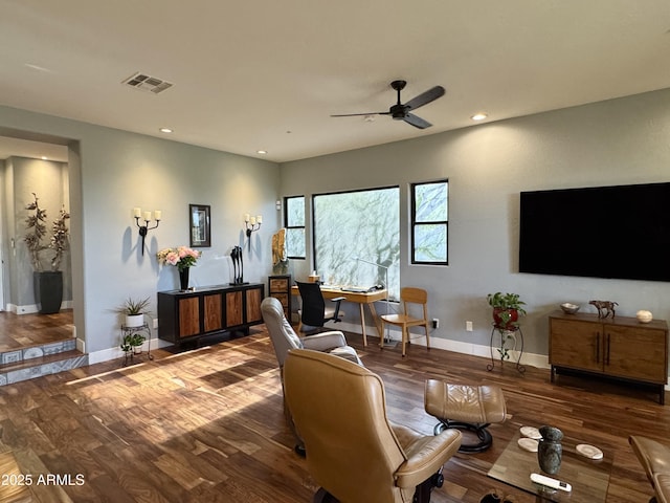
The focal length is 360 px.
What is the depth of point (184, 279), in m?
5.148
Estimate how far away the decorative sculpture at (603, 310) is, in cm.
364.8
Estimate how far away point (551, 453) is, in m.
1.722
